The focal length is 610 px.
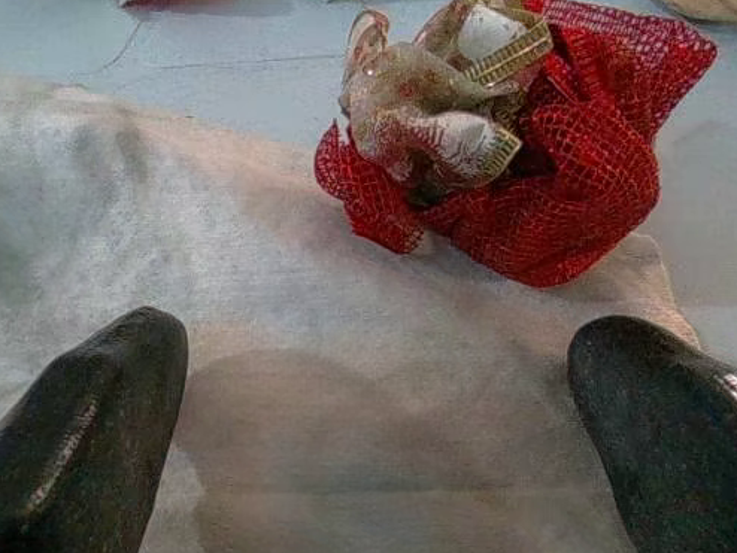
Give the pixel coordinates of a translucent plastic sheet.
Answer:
(270, 444)

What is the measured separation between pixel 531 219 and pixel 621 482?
0.043m

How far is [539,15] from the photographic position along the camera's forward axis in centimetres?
10.2

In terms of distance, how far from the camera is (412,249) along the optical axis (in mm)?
122

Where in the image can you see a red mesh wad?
[552, 160]

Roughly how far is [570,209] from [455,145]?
2.1cm

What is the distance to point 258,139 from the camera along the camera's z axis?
0.487ft

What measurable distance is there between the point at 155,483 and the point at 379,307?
51 mm

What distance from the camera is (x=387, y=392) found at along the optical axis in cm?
10.3

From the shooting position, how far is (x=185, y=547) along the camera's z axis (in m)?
0.086

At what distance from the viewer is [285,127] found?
153 mm

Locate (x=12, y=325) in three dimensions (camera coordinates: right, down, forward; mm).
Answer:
(-68, 9, 112)

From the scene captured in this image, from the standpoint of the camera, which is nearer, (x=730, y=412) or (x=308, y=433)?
(x=730, y=412)

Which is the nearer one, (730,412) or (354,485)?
(730,412)

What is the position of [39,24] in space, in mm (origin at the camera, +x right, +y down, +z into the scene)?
(-106, -81, 192)

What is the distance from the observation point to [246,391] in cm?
10.4

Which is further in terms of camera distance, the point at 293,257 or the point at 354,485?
the point at 293,257

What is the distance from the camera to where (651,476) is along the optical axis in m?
0.079
